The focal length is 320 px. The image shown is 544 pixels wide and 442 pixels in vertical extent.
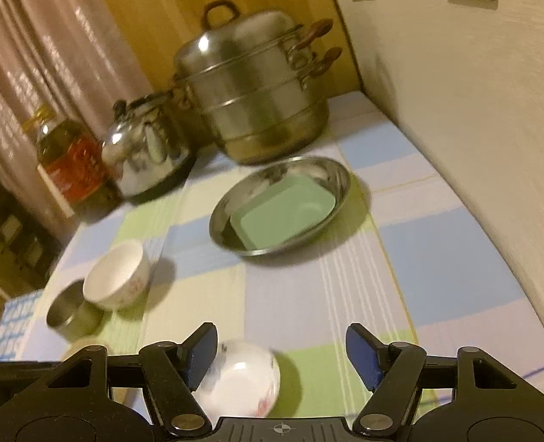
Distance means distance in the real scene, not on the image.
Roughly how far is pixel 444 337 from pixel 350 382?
3.69 inches

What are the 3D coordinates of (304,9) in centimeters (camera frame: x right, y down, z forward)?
(7.2, -50.2, 63.4)

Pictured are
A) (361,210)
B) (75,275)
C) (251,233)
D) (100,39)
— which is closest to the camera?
(361,210)

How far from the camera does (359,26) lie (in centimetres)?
54.9

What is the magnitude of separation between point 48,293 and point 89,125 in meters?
1.23

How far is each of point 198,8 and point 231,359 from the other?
74.6 cm

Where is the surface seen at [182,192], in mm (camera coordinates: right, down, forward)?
(-194, -63, 682)

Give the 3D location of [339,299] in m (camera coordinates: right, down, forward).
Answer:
(0.070, 0.081, 0.322)

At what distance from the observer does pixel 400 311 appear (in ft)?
0.92

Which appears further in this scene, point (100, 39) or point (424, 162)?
point (100, 39)

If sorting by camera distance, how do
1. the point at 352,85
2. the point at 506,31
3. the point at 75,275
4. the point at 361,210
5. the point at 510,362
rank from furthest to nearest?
the point at 352,85
the point at 75,275
the point at 361,210
the point at 510,362
the point at 506,31

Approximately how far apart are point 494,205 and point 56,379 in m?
0.36

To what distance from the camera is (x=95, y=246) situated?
0.68 meters

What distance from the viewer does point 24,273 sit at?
1.79 m

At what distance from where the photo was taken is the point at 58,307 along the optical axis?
1.584 feet

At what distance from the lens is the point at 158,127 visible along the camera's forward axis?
68.7cm

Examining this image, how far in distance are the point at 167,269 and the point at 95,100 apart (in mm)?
1495

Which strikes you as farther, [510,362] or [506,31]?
[510,362]

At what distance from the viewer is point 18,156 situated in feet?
5.48

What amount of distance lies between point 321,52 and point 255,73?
0.26 meters

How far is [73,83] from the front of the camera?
1405 millimetres

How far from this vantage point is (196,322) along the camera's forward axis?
1.237 ft

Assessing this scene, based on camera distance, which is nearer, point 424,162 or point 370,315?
point 370,315
